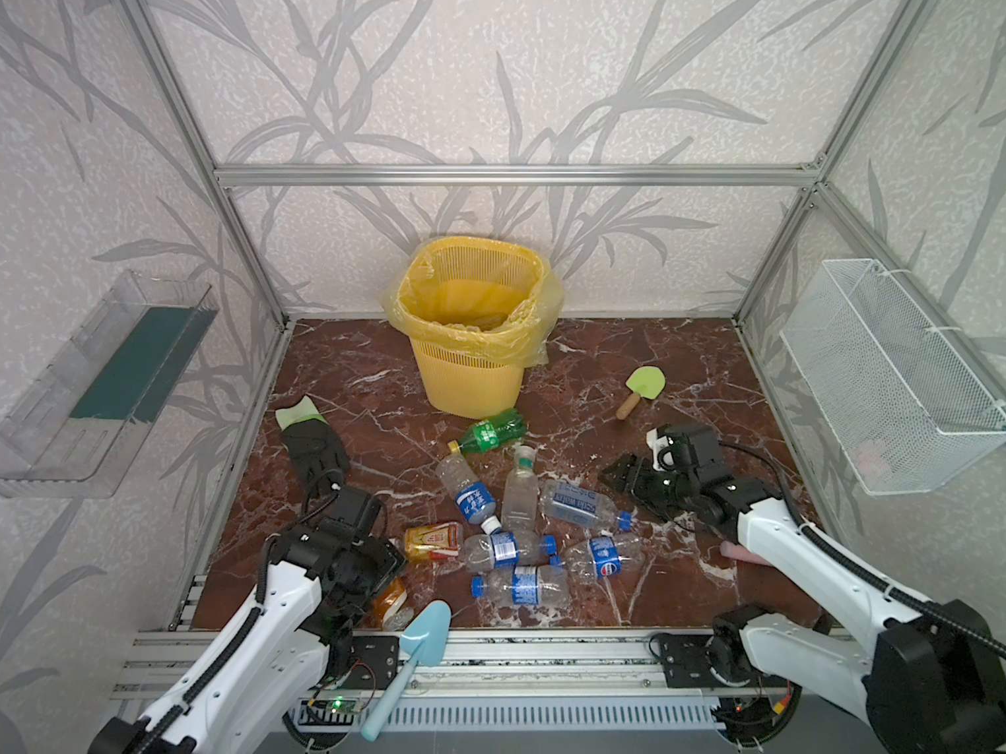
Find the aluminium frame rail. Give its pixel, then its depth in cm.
(227, 175), 96.1 cm
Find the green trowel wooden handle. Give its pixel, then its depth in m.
(649, 381), 1.107 m
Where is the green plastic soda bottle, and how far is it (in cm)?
(508, 426), 97.3 cm
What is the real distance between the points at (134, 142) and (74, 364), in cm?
37.8
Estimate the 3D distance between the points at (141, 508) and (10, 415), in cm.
28.6
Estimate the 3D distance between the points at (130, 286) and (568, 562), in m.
0.85
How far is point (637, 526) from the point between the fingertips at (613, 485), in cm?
10.6
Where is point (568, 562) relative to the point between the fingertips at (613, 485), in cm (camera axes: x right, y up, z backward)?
-8.5, -12.4, 2.6
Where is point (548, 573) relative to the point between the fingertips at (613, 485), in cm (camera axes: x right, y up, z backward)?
-11.9, -14.0, 3.3
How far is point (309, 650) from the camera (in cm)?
61.6
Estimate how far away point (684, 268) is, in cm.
118.8
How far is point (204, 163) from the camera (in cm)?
92.6
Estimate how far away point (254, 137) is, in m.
0.93
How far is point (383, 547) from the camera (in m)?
0.74
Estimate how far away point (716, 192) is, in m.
1.03
